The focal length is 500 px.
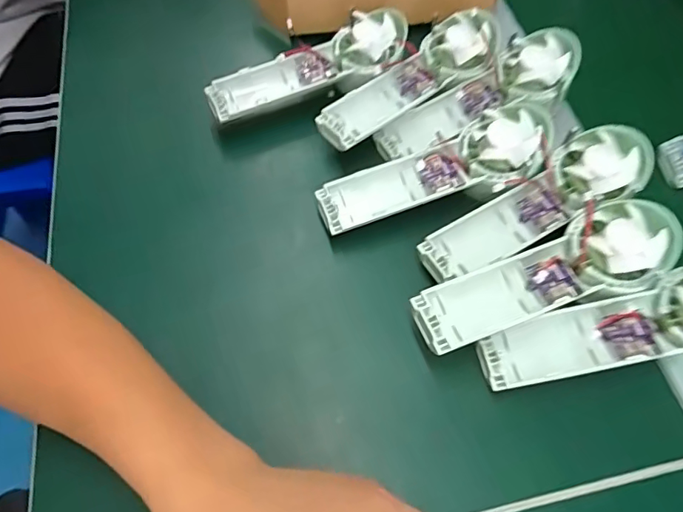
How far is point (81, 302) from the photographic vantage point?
0.299m

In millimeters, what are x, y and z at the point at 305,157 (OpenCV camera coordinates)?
(-31, -85, 432)

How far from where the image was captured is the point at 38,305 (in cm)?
28.0

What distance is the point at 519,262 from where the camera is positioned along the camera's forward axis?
33.6 centimetres

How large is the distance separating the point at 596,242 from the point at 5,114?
69.1cm

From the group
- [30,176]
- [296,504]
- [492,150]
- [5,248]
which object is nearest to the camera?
[296,504]

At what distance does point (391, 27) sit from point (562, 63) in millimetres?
143

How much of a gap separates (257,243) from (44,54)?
20.29 inches

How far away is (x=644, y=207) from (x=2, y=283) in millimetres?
400

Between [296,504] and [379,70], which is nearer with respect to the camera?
[296,504]

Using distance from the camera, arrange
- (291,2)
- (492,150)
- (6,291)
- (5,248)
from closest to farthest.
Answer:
1. (6,291)
2. (5,248)
3. (492,150)
4. (291,2)

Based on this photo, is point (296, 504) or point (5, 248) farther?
point (5, 248)

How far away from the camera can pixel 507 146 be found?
1.182 ft

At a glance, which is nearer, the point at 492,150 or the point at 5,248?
the point at 5,248

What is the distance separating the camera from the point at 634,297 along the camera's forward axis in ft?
1.061

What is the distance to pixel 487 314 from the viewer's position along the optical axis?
327 millimetres

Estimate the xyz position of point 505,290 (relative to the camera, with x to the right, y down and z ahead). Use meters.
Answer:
(0.108, 0.023, 0.330)

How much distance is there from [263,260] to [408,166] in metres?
0.132

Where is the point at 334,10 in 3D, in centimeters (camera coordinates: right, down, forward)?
(-0.6, -23.1, 47.1)

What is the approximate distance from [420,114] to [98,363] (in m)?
0.306

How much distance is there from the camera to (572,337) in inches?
12.78

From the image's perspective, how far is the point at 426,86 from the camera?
41.4 cm

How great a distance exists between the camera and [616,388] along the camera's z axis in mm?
336
